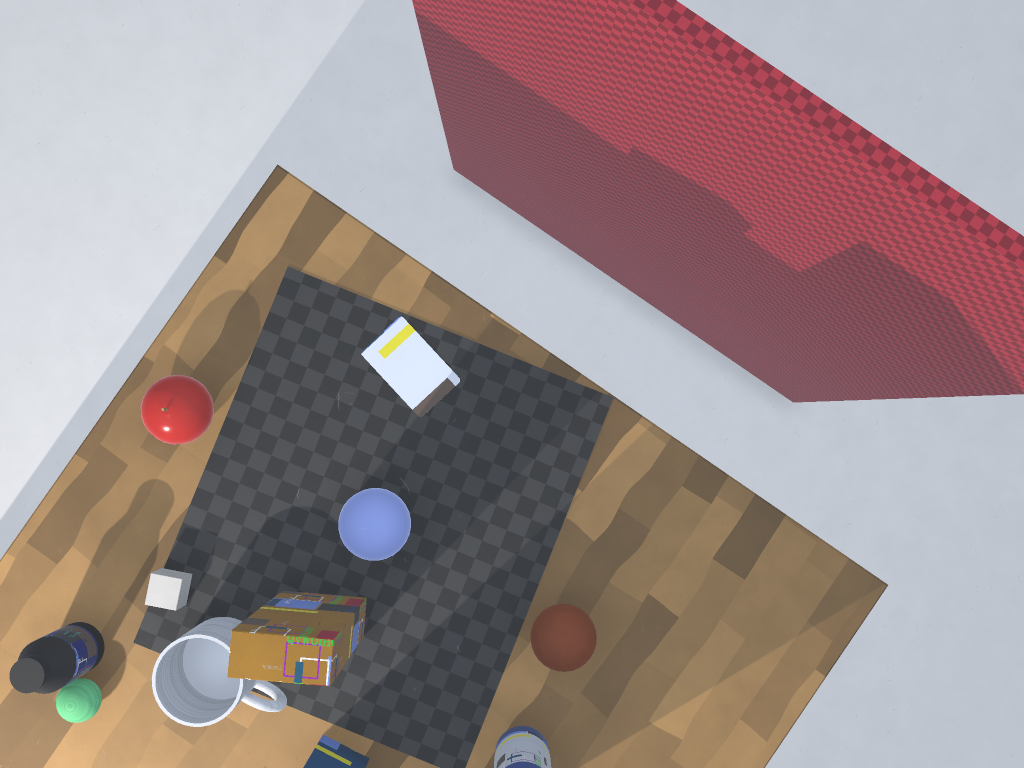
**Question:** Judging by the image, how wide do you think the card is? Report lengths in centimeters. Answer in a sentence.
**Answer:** I'd say 5.3 cm.

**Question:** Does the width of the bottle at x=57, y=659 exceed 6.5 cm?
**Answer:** no

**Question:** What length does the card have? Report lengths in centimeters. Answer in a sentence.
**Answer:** My estimate is 8.5 cm.

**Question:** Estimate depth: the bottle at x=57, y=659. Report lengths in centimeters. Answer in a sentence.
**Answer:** The camera is 87.9 cm from the bottle at x=57, y=659.

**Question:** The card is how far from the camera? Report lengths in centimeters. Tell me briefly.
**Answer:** About 96.6 cm.

